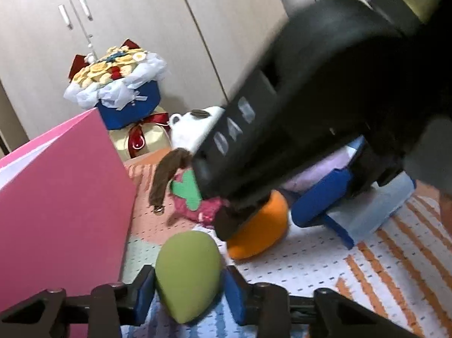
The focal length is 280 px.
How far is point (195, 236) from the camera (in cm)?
15.3
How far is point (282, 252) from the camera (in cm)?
17.2
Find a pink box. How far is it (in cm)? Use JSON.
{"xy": [44, 218], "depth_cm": 13.7}
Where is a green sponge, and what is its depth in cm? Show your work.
Pixel: (188, 262)
Endpoints: (185, 232), (194, 319)
Apparent span = √((194 − 185)² + (319 − 232)²) = 87 px
Actual span ≈ 4.8 cm
Distance = focal length × actual span / apparent span = 280 × 4.8 / 87 = 15.4 cm
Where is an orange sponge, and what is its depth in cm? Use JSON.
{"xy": [268, 225], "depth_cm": 16.4}
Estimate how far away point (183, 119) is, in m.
0.257
